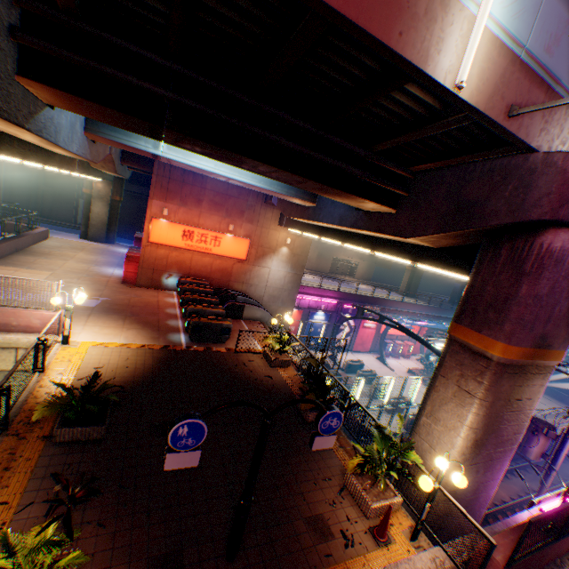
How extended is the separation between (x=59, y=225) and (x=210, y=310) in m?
31.6

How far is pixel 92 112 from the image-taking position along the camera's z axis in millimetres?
6555

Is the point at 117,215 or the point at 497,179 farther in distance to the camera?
the point at 117,215

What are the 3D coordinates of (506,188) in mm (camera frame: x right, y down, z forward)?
(5074, -2186, 6508)

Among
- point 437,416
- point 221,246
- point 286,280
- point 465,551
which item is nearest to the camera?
point 465,551

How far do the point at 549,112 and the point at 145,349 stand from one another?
14.2 m

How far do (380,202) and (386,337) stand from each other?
30.4 metres

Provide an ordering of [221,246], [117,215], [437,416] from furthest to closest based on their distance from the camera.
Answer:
[117,215], [221,246], [437,416]

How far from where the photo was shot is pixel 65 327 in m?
10.5

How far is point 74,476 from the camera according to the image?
6.16 m

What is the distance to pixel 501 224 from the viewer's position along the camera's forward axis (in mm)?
6492

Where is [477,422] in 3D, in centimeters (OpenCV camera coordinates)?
(487, 348, 716)

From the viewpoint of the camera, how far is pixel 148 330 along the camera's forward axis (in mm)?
13445

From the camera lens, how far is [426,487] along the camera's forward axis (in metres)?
6.08

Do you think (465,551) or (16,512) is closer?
(16,512)

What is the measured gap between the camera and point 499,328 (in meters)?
6.72

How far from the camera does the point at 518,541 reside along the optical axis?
18.2 ft

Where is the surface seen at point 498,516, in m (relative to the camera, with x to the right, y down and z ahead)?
(13.06, 14.20, 17.38)

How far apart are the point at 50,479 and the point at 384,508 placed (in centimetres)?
760

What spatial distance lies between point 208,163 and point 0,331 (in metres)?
9.93

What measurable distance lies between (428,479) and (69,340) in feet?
40.3

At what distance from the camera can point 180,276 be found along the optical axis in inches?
790
